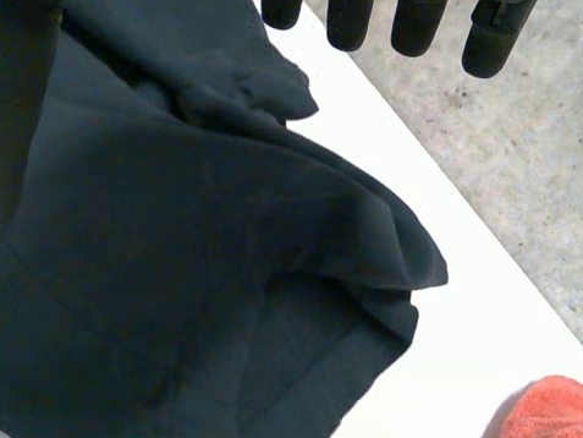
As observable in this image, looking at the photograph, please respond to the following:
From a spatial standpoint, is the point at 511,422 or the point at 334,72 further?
the point at 334,72

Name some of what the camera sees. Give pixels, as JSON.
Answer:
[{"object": "navy cloth", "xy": [155, 274]}]

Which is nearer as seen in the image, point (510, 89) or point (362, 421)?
point (362, 421)

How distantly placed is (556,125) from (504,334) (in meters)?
0.263

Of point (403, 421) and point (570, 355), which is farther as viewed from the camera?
point (570, 355)

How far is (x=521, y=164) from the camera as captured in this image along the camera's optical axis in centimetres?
59.2

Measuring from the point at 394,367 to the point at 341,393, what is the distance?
64mm

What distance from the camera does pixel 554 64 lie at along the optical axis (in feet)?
1.800

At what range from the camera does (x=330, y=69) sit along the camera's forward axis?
22.86 inches

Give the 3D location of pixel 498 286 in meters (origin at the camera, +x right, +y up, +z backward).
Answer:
(0.214, -0.071, -0.514)

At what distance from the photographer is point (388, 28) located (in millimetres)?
623

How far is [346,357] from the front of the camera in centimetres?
27.3

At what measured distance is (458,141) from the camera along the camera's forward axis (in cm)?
61.9

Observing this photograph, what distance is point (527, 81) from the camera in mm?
565

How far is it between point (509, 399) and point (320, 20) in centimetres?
51.4

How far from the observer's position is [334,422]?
0.818ft

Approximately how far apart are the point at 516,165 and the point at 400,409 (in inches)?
16.00

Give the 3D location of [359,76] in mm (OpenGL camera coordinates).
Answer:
(88, 185, -633)
